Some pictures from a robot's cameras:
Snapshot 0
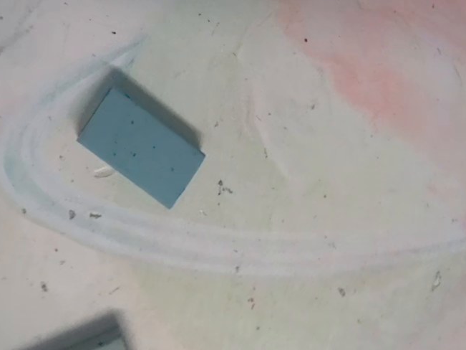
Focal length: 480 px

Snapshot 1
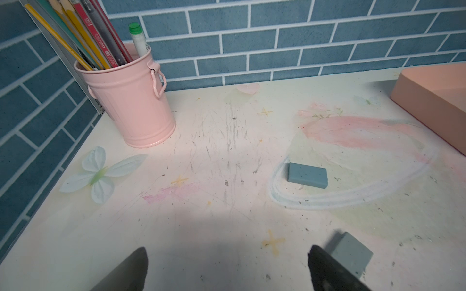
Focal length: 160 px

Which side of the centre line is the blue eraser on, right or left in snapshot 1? right
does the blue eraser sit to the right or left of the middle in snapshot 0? left
